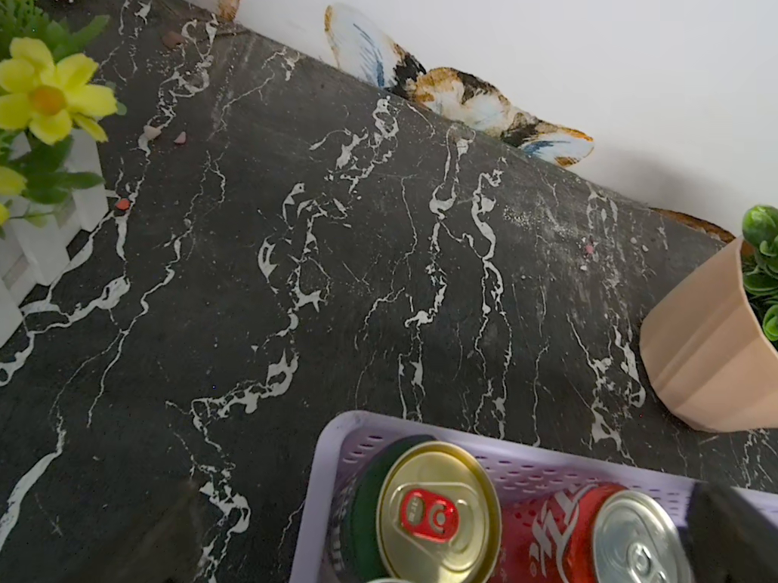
In order to align with the purple basket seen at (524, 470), should the arm translate left or right?
Right.

What's the approach distance from the fingertips to the purple basket?
Approx. 12.1cm.

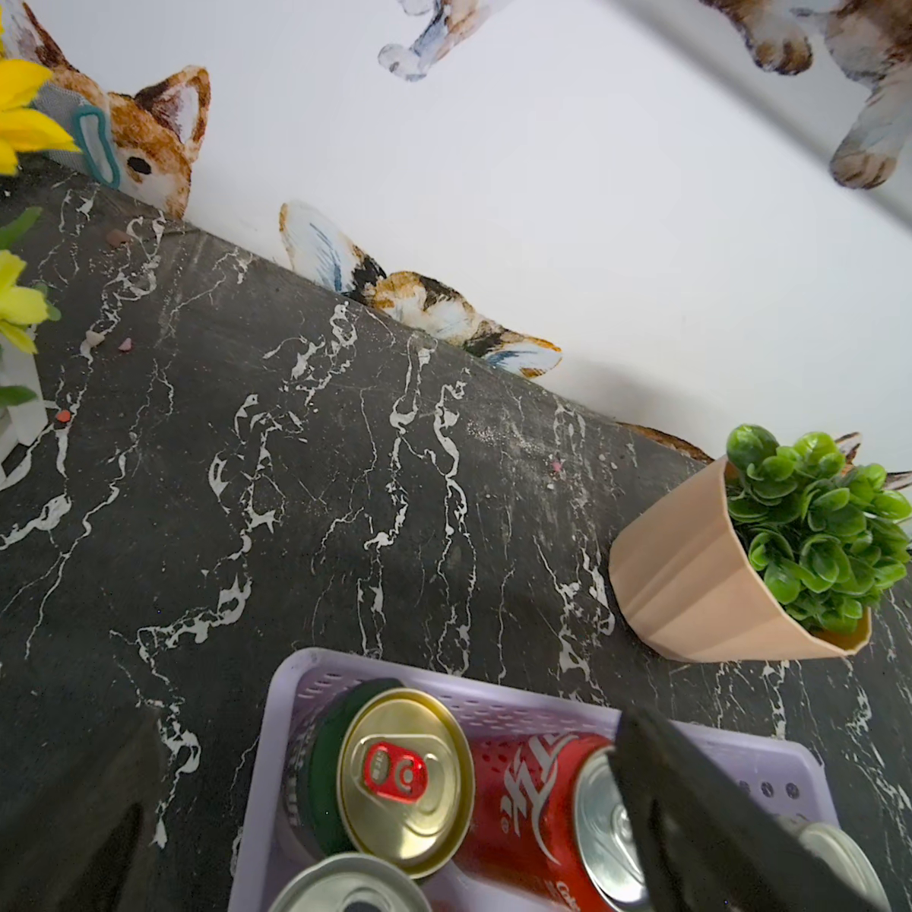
In order to align with the purple basket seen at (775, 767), should the arm translate left or right?
Right.

What's the approach distance from the fingertips to the purple basket?
Approx. 13.8cm.

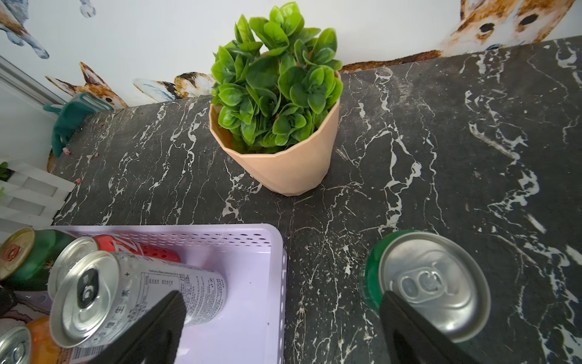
In order to align with the green-and-gold can seen at (419, 266), should the arm translate left or right?
Right.

What's the approach distance from the fingertips to the slim silver can seen at (118, 283)?
Approx. 3.1cm.

